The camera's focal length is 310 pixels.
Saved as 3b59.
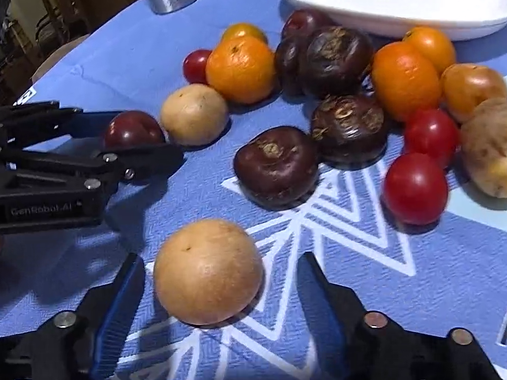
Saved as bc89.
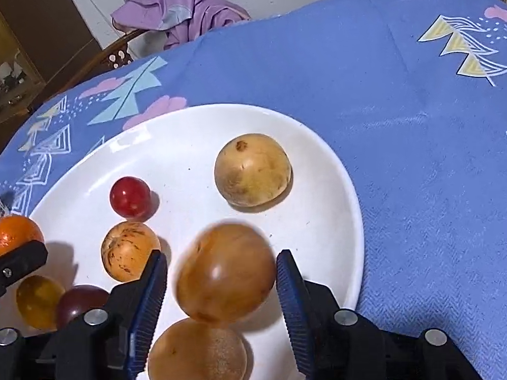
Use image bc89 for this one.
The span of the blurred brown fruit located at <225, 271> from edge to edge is 35 mm.
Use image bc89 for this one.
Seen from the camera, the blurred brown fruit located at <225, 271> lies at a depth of 106 mm.
